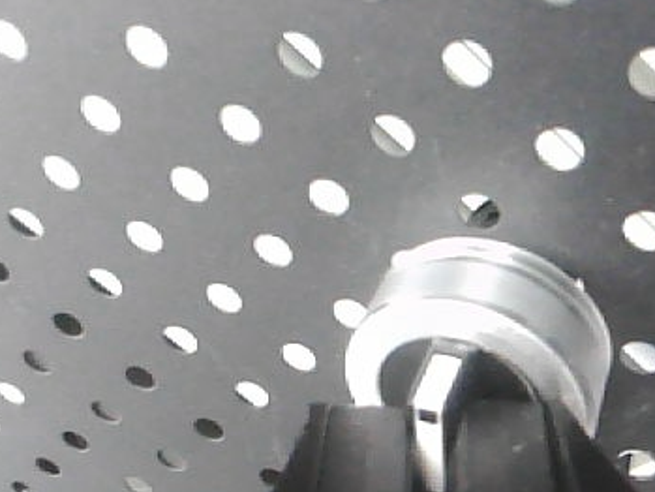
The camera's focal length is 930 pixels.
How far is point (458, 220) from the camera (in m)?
0.15
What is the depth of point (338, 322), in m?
0.17
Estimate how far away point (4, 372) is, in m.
0.20
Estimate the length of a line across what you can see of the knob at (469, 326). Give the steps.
Real size: about 4.0 cm
Edge pixels: (364, 312), (613, 347)
Size in pixels = sqrt((613 - 364)^2 + (347 - 312)^2) = 251 px
